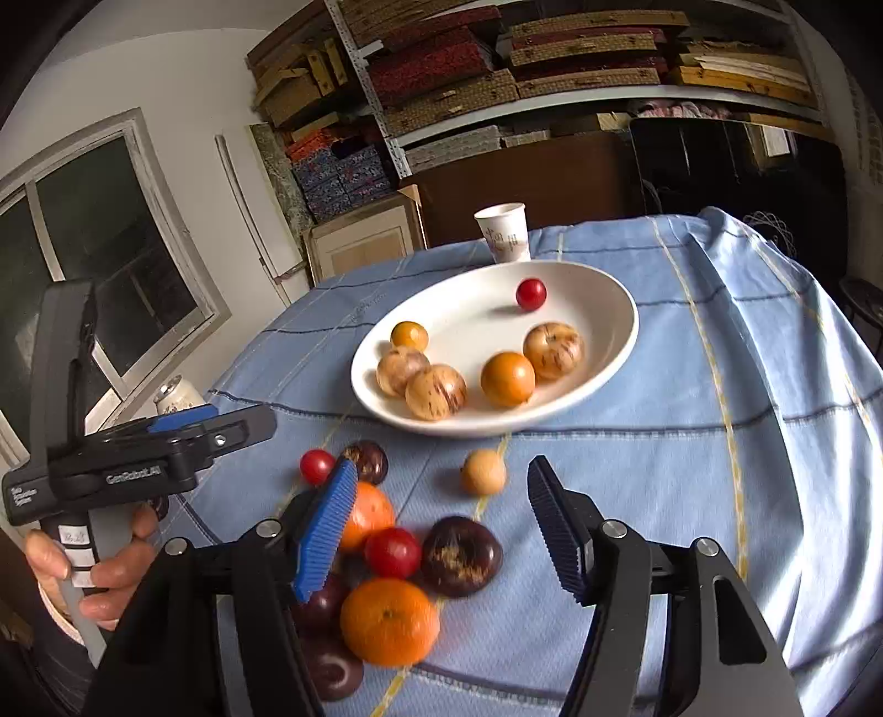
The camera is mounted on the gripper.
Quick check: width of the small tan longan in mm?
26

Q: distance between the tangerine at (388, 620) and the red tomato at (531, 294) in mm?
299

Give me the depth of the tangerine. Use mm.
118

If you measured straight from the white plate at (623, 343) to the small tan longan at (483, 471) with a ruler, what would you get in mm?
134

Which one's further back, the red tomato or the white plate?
red tomato

